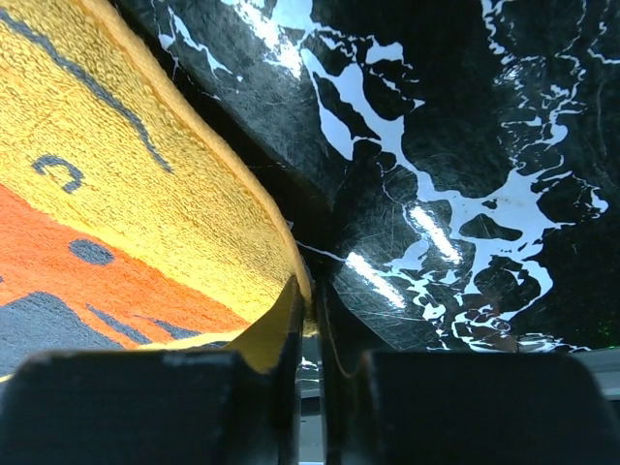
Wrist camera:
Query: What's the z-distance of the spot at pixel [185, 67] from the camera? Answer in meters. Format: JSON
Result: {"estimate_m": 0.090}
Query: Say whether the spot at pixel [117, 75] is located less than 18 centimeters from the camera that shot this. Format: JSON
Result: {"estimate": true}
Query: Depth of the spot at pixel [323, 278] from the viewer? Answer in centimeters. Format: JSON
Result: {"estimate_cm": 14.3}
